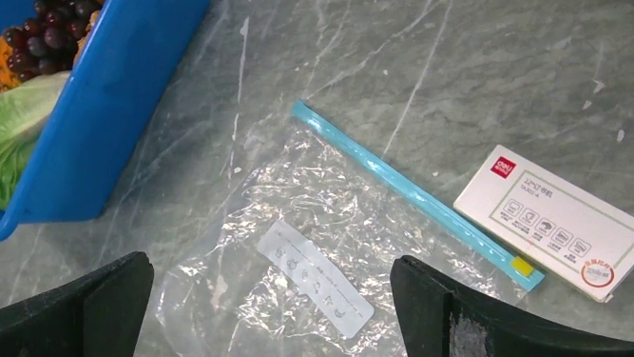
range to the small white box at column 560, row 221	11 inches
